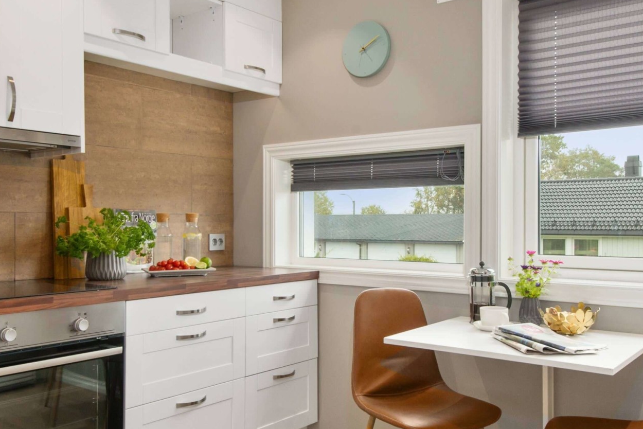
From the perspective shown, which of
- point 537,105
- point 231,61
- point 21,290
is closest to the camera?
point 21,290

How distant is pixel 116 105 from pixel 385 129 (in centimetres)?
129

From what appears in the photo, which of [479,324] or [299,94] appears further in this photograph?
[299,94]

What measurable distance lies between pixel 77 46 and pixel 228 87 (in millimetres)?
1005

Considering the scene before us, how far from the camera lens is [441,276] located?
306cm

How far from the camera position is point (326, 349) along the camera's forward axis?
11.1ft

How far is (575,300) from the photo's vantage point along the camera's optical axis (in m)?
2.64

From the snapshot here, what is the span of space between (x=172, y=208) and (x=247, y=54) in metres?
0.88

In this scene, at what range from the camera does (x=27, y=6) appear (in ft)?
8.25

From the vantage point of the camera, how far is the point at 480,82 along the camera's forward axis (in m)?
2.94

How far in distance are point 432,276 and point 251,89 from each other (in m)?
1.38

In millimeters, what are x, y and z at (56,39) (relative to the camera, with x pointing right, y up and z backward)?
(-1018, 668, -2597)

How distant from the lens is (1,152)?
8.98 feet

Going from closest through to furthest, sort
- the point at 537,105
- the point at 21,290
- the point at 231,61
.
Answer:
the point at 21,290 < the point at 537,105 < the point at 231,61

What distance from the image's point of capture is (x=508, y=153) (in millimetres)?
2919

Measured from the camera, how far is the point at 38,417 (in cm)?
219

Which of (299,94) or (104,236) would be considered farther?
(299,94)

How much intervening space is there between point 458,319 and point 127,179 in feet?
5.56

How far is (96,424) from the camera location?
238cm

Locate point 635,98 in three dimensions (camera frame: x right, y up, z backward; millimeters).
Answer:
(1227, 449, -2622)

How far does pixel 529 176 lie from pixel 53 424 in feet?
7.03

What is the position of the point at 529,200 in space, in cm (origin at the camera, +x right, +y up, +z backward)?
(91, 6, -291)
